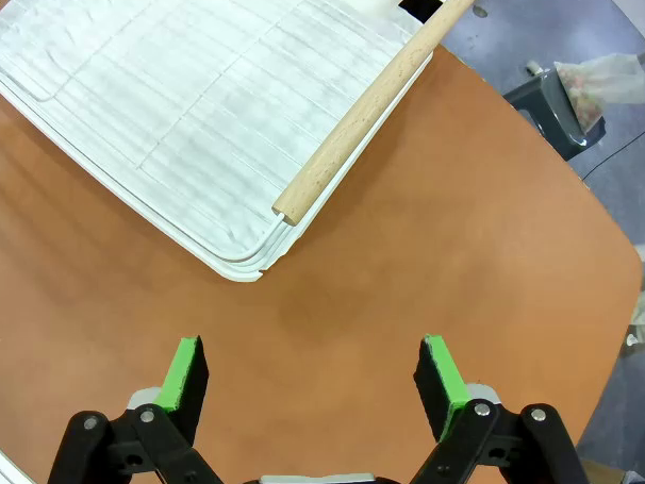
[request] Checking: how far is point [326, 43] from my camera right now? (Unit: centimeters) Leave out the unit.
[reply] 33.6
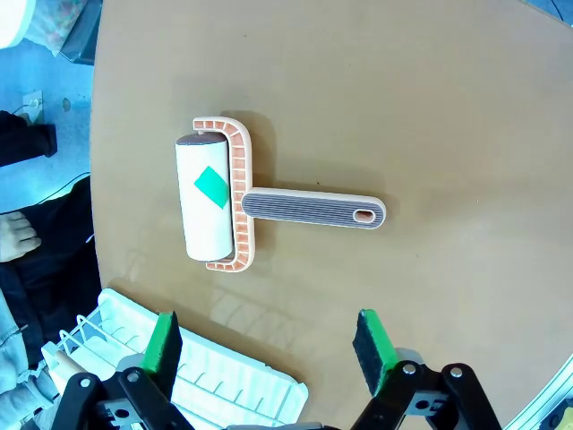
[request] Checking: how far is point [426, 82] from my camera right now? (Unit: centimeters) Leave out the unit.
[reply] 19.8
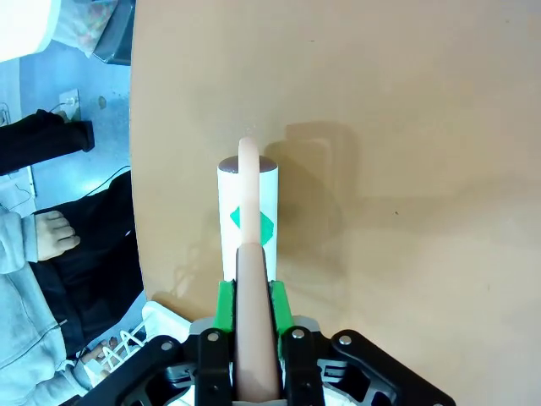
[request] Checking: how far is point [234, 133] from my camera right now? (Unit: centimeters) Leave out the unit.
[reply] 21.9
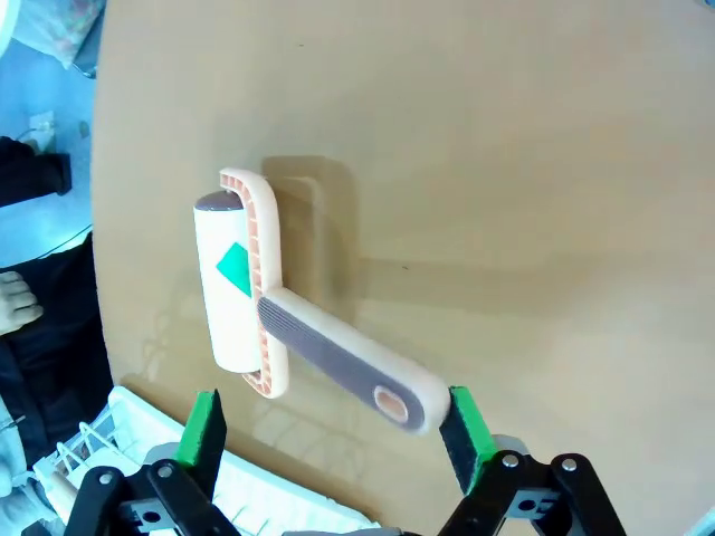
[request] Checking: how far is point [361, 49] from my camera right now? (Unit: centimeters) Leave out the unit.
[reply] 15.4
